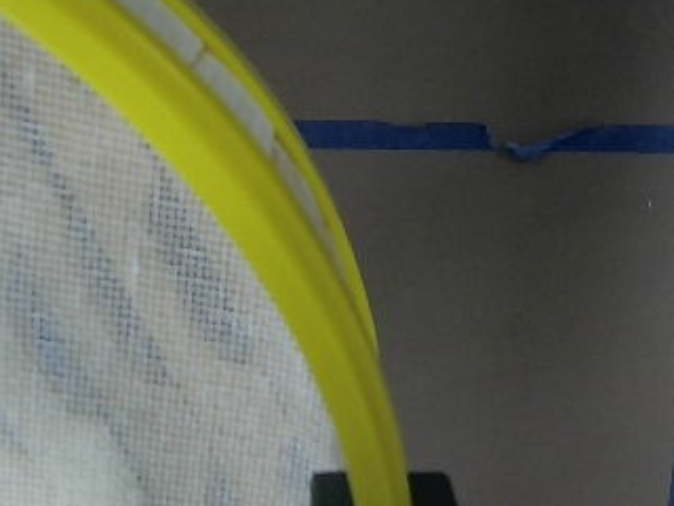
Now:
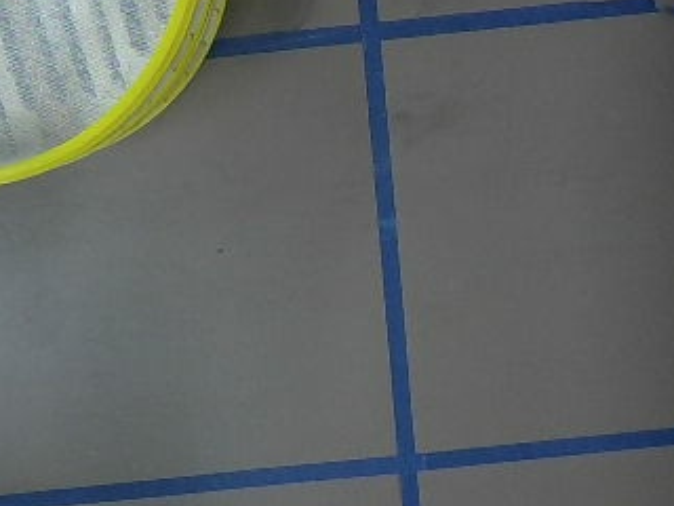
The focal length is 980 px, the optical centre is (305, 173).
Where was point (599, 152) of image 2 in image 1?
[378, 343]
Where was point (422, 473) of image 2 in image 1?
out of view
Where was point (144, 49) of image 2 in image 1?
out of view
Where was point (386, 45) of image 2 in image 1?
hidden
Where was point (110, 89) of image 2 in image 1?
out of view
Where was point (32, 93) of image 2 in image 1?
out of view
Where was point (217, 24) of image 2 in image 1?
out of view
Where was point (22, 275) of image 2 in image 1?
out of view
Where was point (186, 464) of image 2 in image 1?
out of view
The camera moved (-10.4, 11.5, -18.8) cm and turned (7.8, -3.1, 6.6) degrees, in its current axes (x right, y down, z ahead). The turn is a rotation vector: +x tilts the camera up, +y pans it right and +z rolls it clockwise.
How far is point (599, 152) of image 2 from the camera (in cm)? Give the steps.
Same point in image 1: (378, 343)
Lens distortion: small
Without the rotation = (378, 343) rotated by (-7.8, 3.1, -6.6) degrees = (463, 473)
Shift in y = 473 - 152 = 321 px
Pixels from centre = 473 - 173 = 300 px
Depth = (focal length * move down - pixels from centre * move ahead) / shift = (980 * 11.5 - 300 * (-18.8)) / 321 = (11270 - (-5640)) / 321 = 16910 / 321 = 52.7 cm
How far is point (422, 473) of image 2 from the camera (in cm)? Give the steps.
Same point in image 1: out of view, so can't triangulate
Depth ≈ 54.4 cm
